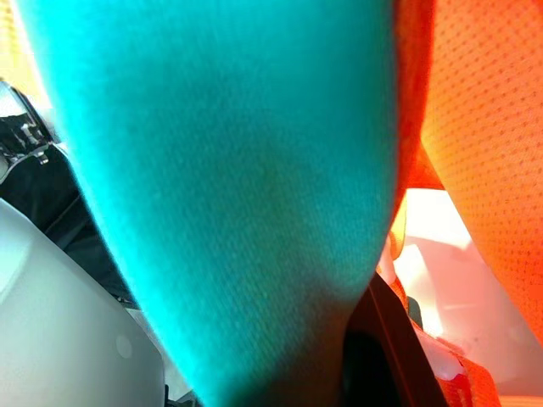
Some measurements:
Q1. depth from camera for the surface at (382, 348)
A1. Estimated at 60 mm.

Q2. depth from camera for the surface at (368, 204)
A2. Estimated at 60 mm.

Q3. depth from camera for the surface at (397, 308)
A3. Estimated at 68 mm.

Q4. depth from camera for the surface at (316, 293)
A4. Estimated at 58 mm.

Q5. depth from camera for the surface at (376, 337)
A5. Estimated at 62 mm.

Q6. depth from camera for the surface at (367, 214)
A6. Estimated at 61 mm.

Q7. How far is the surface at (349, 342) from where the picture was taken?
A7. The camera is 64 mm from the surface at (349, 342).

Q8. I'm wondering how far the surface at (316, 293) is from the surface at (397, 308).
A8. It comes to 21 mm.

